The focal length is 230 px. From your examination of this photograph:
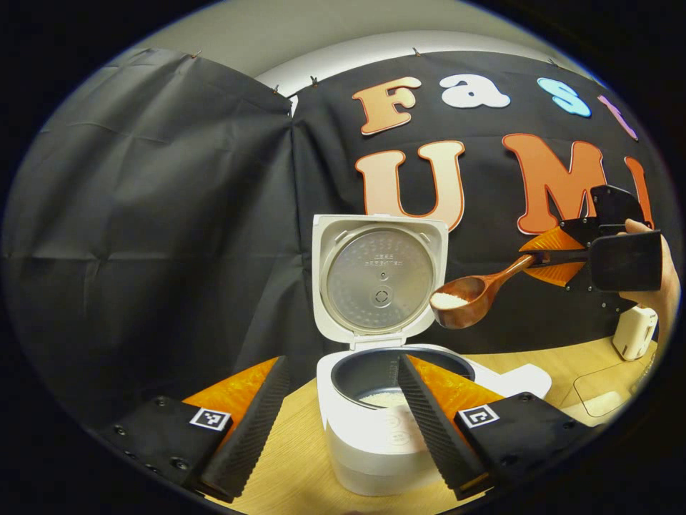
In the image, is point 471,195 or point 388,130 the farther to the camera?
point 388,130

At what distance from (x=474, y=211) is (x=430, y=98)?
17.85 inches

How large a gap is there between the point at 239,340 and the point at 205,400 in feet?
1.904

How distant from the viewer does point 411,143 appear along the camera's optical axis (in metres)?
0.554

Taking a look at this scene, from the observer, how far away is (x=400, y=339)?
15.20 inches

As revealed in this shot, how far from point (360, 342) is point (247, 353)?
1.307 ft

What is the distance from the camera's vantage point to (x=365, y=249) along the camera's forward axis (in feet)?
1.148

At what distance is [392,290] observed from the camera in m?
0.373

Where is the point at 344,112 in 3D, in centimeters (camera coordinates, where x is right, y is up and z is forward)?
(0.8, 62.6, 71.0)

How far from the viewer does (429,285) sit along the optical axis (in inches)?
14.88

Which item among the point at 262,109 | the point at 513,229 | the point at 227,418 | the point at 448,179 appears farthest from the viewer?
the point at 262,109

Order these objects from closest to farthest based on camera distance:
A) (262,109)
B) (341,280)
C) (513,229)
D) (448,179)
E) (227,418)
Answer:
(227,418) → (341,280) → (513,229) → (448,179) → (262,109)

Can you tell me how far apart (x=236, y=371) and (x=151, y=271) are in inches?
15.46

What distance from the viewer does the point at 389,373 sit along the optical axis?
37.4 centimetres

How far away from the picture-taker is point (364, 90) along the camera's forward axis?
66.7cm

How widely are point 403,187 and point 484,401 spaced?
590 mm

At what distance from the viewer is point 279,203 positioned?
2.431 ft

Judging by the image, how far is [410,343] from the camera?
0.610 metres

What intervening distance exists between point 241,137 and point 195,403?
82.0 centimetres

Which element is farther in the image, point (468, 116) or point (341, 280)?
point (468, 116)

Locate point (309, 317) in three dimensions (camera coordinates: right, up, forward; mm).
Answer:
(-112, -224, 726)

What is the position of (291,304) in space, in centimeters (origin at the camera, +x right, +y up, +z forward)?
(-16.2, -16.8, 69.9)

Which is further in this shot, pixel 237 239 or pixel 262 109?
pixel 262 109
